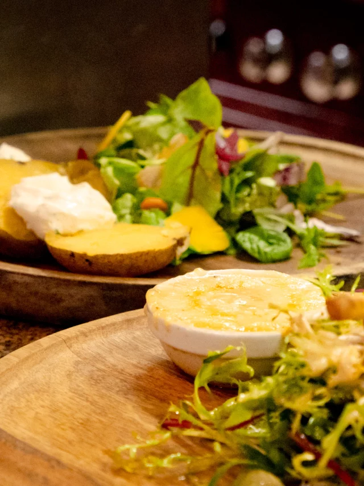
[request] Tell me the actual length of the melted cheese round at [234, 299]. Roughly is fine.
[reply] about 0.09 meters
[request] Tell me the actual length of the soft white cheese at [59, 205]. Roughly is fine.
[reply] about 0.07 meters
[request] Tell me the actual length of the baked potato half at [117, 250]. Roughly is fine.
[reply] about 0.08 meters
